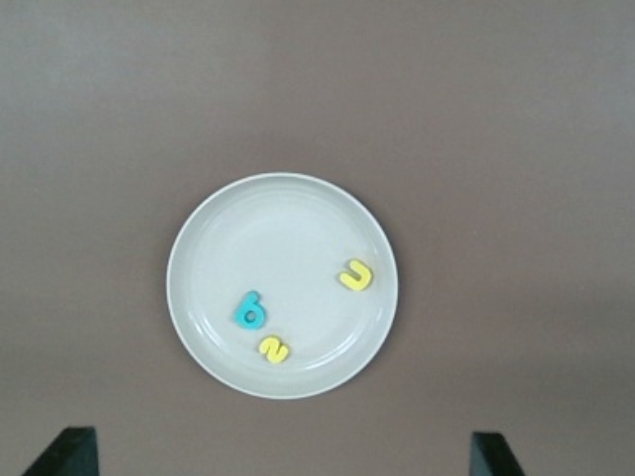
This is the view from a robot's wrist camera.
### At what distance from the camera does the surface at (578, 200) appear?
54.7 centimetres

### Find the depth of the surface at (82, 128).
55.7 centimetres

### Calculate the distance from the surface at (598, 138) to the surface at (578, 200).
5.6 centimetres

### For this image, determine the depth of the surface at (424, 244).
55.8 centimetres

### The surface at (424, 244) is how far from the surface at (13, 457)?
43.2 centimetres

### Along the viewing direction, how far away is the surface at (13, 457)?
60.5 centimetres

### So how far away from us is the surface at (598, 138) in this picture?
53.9 centimetres

